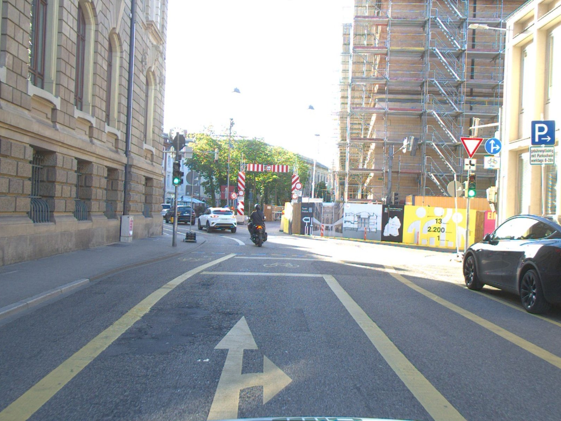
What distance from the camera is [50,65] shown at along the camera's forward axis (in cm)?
1551

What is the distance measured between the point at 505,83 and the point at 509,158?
9.18ft

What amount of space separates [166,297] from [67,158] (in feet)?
26.7

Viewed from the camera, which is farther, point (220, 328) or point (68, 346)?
point (220, 328)

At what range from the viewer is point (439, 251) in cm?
2780

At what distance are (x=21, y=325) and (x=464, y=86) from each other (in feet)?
121

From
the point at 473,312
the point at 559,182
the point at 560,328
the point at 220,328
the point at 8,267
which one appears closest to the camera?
the point at 220,328

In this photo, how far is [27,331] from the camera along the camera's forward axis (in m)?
7.09

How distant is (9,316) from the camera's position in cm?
793

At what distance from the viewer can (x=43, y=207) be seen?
15239mm

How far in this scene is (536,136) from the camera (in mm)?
14196

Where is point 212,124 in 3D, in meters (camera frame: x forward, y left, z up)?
(72.92, 8.79, 10.55)

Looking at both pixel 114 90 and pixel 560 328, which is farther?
pixel 114 90

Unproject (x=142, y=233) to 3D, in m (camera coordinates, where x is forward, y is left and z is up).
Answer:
(25.16, 6.10, -0.98)

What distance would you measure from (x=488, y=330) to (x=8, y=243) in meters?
10.0

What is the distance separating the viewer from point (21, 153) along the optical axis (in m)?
13.1

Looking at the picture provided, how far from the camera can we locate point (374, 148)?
40910mm

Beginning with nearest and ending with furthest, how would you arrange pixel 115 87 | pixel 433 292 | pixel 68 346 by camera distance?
pixel 68 346 → pixel 433 292 → pixel 115 87

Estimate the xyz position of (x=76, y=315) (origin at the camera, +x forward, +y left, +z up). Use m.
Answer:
(8.20, 2.94, -1.45)

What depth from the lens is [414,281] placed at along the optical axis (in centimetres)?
1349

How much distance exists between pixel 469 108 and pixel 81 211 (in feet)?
100

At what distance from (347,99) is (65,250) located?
32723mm

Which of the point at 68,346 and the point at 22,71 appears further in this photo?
the point at 22,71
